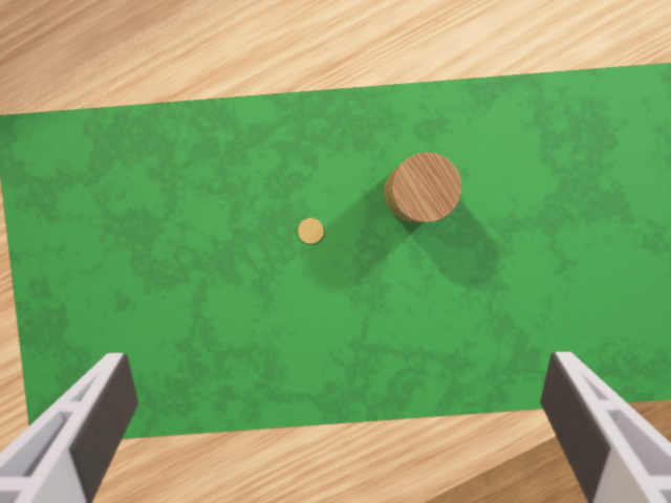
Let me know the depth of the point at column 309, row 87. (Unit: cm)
Relative to the camera, the point at column 309, row 87 sits at a depth of 41.1 cm.
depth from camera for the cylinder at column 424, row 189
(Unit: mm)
From the viewpoint of this photo, the cylinder at column 424, row 189 is 352 mm away.
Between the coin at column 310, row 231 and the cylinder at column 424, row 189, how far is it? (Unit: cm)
Going straight from the cylinder at column 424, row 189 to the coin at column 310, row 231 covers 10.5 cm.
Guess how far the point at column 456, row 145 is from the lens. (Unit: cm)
From where the picture was taken, the point at column 456, row 145 is about 41.2 cm away.
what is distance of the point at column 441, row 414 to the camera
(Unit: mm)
From where the picture was taken, the point at column 441, row 414 is about 426 mm away.
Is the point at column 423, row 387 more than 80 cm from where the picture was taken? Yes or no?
no
